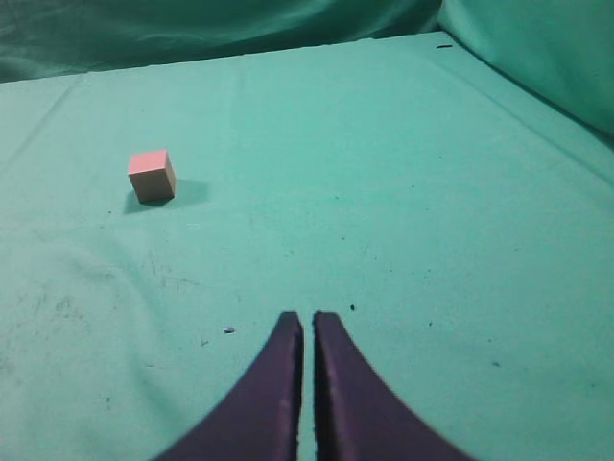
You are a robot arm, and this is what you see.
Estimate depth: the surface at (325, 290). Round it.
0.29 m
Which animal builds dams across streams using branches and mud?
The beaver
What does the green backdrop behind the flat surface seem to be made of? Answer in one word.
Fabric
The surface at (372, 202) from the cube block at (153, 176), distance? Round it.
0.17 m
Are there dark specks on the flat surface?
Yes, there are several.
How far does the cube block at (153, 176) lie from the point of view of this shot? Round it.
0.36 m
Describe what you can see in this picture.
A small reddish block sits towards the left on a pale green surface marked with dark specks and faint stains. Two dark gripper fingers reach in from the bottom edge. A darker green backdrop runs along the back and the right side.
